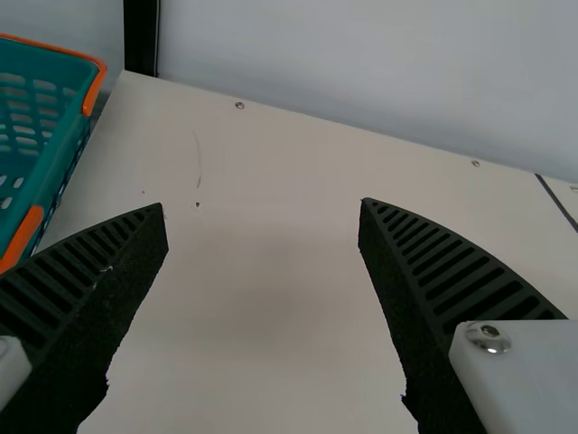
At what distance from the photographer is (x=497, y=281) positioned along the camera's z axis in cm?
8.4

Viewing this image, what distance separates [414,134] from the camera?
0.667 m

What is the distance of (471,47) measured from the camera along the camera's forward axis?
547 millimetres

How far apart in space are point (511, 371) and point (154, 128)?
44.9 cm

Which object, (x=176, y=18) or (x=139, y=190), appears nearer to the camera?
(x=139, y=190)

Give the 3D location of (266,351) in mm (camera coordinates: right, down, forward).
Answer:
(-20, 124, 312)

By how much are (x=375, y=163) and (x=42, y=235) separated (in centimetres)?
44.0

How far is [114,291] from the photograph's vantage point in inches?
3.76

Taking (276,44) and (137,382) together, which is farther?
(276,44)

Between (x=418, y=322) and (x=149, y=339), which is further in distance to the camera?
(x=149, y=339)

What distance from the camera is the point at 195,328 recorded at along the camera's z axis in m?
0.304

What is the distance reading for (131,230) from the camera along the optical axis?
11.3 cm

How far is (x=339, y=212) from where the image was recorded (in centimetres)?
45.4

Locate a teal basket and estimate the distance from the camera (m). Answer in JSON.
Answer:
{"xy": [66, 140], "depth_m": 0.310}

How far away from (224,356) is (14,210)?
0.634 ft

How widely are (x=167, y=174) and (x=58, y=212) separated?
115mm

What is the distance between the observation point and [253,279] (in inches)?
13.87

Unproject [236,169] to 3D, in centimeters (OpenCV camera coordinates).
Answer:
(-6.7, -5.2, 44.2)
